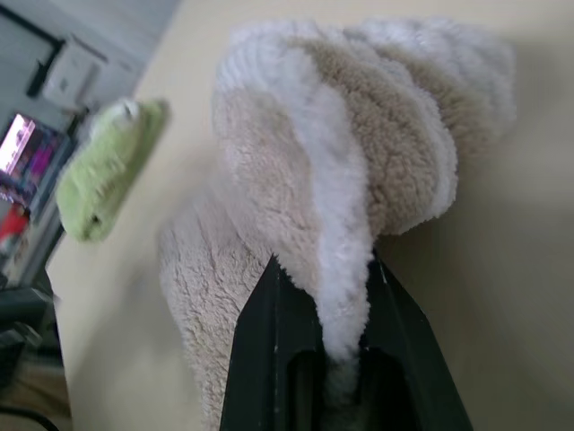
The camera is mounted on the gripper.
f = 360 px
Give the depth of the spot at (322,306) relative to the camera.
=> 6.1 centimeters
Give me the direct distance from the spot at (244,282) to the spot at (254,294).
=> 3.4 centimeters
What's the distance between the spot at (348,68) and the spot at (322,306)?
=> 4.8 centimeters
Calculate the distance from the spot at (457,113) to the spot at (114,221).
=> 36.0 centimeters
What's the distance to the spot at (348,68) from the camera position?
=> 7.3 centimeters
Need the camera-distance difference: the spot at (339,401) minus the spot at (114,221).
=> -30.8 centimeters
